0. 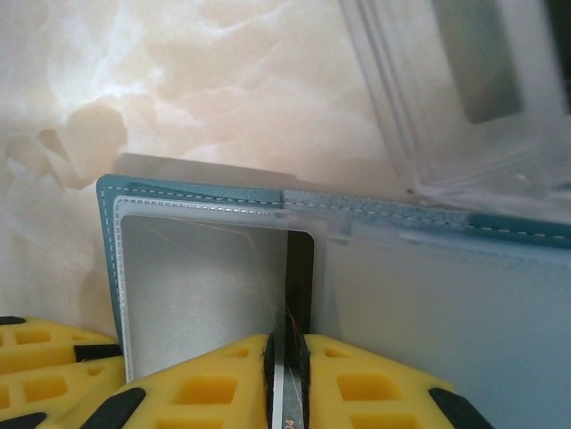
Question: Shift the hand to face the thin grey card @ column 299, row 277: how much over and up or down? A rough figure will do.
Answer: right: 0cm / up: 2cm

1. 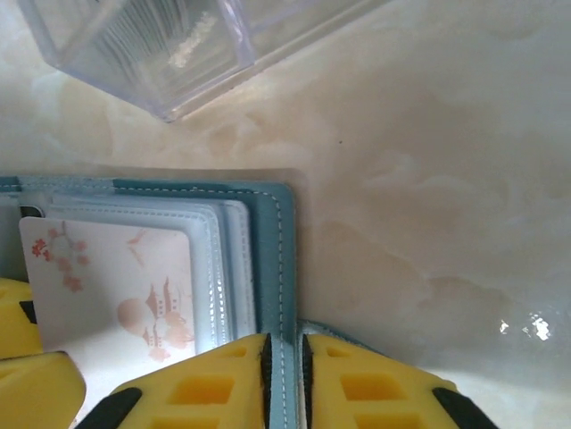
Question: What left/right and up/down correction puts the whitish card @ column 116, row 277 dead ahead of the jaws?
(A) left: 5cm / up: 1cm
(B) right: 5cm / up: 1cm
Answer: A

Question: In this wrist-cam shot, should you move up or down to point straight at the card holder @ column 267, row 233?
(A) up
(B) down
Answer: A

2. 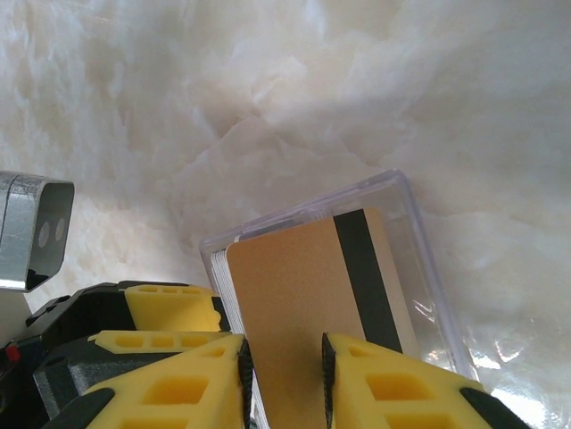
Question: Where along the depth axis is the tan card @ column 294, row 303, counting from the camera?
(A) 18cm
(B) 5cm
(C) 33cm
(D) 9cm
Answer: D

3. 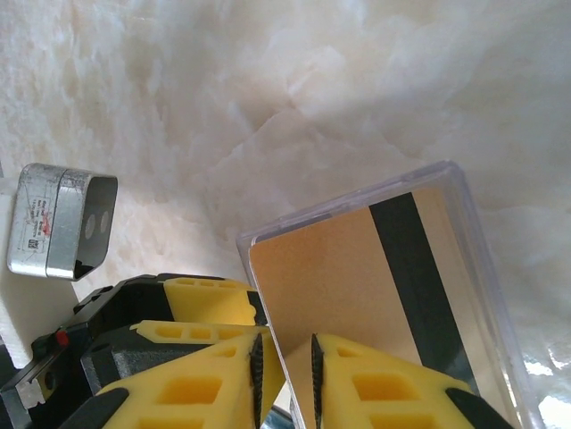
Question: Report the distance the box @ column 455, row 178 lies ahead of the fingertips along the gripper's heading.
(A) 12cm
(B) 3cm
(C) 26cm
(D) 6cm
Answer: D

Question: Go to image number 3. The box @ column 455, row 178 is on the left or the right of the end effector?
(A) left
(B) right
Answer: B

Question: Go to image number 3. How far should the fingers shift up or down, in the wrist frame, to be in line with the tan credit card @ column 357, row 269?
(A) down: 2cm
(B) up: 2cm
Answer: B

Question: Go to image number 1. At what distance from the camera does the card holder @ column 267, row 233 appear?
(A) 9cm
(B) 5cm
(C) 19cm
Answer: A

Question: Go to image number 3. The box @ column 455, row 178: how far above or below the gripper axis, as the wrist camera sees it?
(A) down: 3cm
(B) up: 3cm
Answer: B

